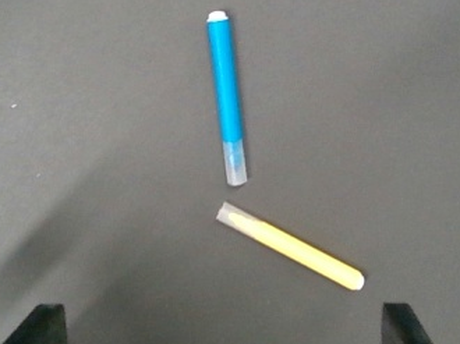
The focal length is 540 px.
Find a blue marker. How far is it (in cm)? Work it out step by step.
Location: (219, 22)
Edges: (216, 11), (238, 184)
Size in pixels = sqrt((238 - 216)^2 + (184 - 11)^2) = 174 px
Physical size ≈ 13.4 cm
Distance = focal length * physical size / size in pixels = 540 * 13.4 / 174 = 41.6 cm
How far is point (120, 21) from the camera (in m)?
0.41
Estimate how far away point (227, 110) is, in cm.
40.9
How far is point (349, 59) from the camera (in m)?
0.41
